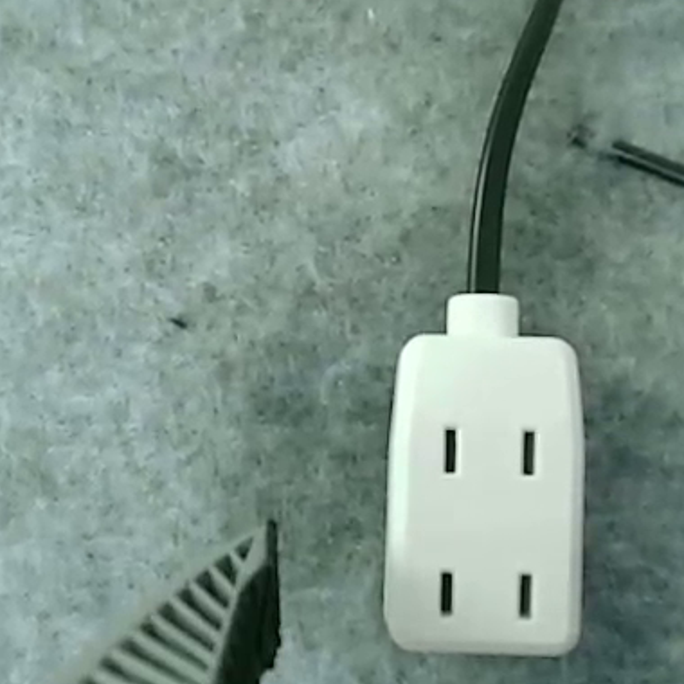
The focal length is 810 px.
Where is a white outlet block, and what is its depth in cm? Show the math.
Pixel: (485, 499)
Edge pixels: (480, 654), (491, 294)
Apparent span = sqrt((491 - 480)^2 + (654 - 294)^2) = 360 px
Actual span ≈ 5.2 cm
Distance from the camera = focal length * actual span / apparent span = 810 * 5.2 / 360 = 11.7 cm
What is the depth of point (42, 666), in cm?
14.5
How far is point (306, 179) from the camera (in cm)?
14.6
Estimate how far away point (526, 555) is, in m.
0.115
